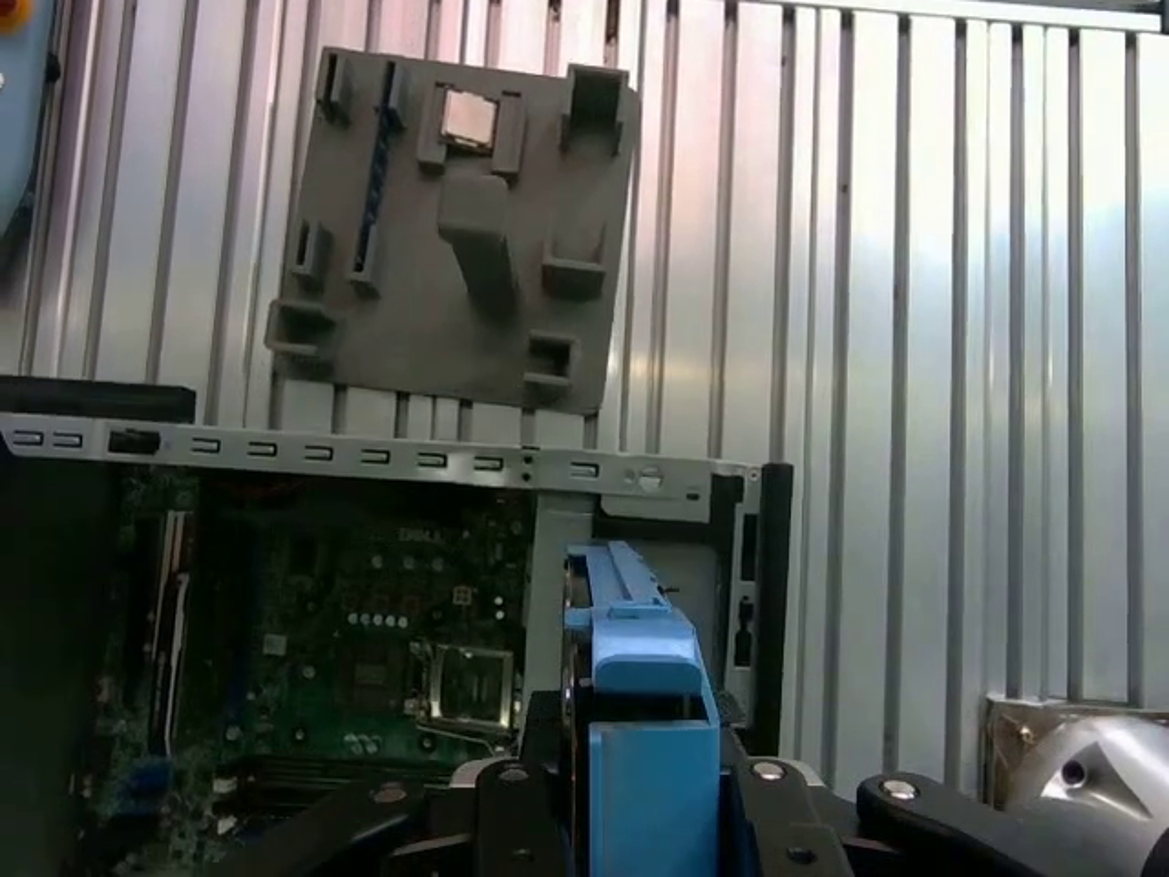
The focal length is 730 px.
Wider than 8 cm? I mean the small silver chip at x=468, y=114.
Answer:
no
Compute the depth of the small silver chip at x=468, y=114 in camera coordinates. I need it in centimeters. A rough figure will do.
Answer:
The small silver chip at x=468, y=114 sits about 46 cm away.
